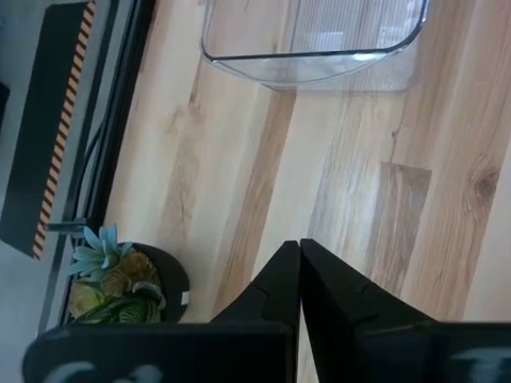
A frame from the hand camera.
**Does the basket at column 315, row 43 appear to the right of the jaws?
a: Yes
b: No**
a

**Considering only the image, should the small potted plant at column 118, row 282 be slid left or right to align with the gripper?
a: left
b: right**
b

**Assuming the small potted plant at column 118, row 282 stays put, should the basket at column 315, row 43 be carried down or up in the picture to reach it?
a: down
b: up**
a

